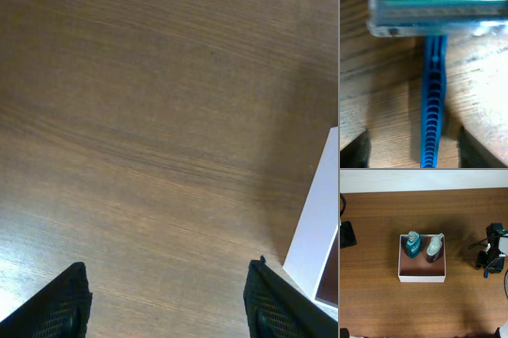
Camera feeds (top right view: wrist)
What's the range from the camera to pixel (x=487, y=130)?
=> It's about 10.0 cm away.
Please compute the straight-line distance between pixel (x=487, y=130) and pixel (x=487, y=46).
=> Close to 5.6 cm.
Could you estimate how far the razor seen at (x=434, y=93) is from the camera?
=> The razor seen at (x=434, y=93) sits about 7.2 cm away.
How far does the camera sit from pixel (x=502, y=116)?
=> Somewhere near 9.4 cm.
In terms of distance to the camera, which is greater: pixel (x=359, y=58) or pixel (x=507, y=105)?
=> That would be pixel (x=507, y=105).
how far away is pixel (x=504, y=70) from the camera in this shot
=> It's about 7.7 cm away.
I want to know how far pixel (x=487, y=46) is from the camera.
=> 7.0 cm or so.
